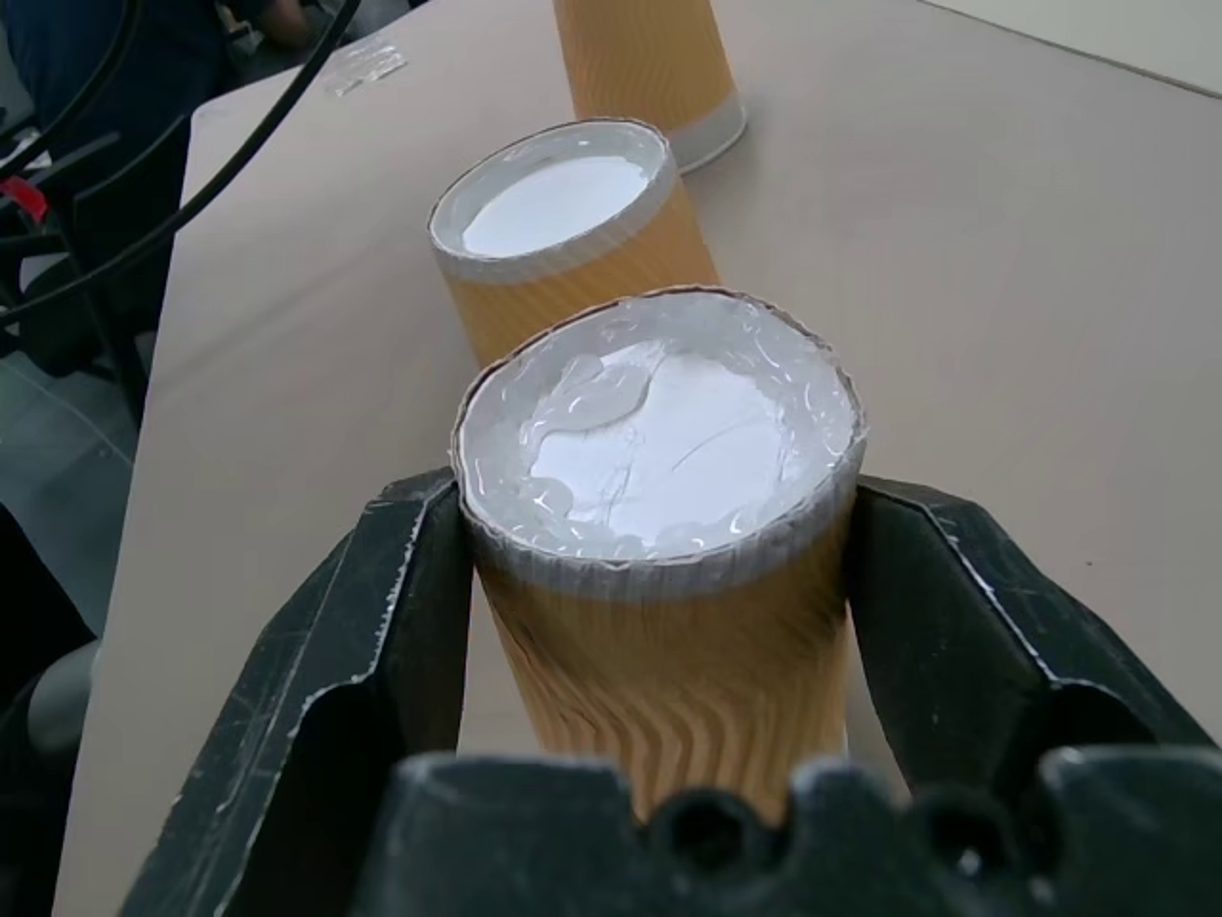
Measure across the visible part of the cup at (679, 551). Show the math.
Real span ≈ 4.3 cm
Endpoints: (476, 549), (841, 554)
Apparent span = sqrt((841 - 476)^2 + (554 - 549)^2) = 365 px
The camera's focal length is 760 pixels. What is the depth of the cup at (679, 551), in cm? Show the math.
Distance from the camera = focal length * real span / apparent span = 760 * 4.3 / 365 = 9.0 cm
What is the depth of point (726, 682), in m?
0.086
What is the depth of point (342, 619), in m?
0.065
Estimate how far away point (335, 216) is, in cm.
36.8
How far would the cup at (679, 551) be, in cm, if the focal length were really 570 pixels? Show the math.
Distance from the camera = focal length * real span / apparent span = 570 * 4.3 / 365 = 6.7 cm
